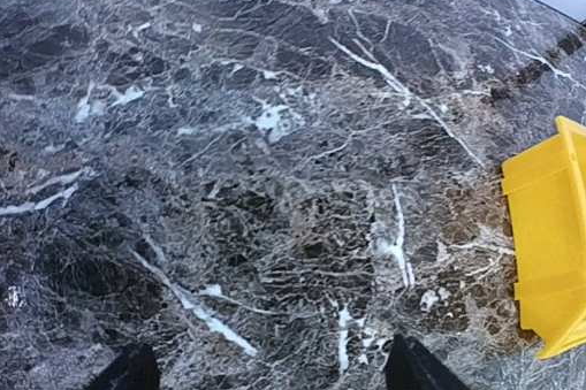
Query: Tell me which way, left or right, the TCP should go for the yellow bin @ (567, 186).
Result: Right.
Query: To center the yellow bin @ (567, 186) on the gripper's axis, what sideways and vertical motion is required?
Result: 22.0 cm right and 2.9 cm down.
